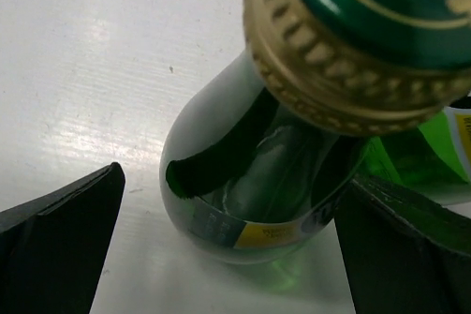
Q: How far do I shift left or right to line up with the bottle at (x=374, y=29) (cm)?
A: It's 2.6 cm to the right.
